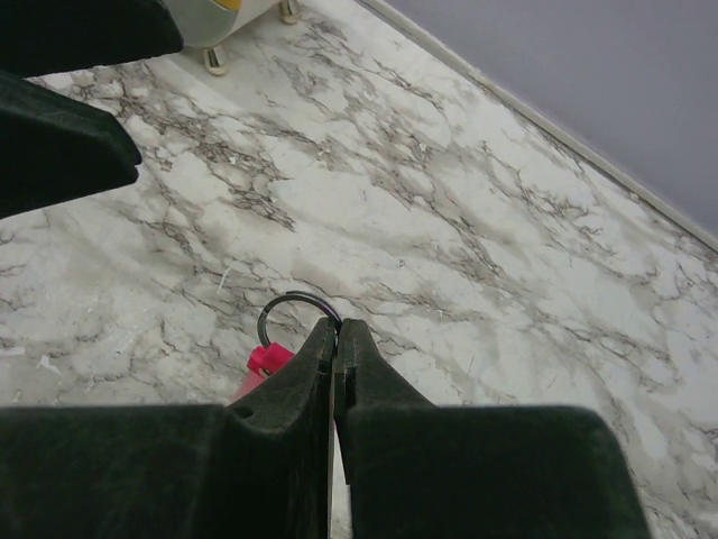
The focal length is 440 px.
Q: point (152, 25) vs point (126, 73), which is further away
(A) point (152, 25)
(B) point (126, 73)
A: B
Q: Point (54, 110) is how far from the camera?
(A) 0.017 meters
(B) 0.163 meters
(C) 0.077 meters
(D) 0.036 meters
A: C
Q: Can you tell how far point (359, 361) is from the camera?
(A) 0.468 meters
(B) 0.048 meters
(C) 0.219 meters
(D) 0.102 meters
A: D
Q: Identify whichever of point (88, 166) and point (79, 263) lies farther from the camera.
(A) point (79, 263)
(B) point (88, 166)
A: A
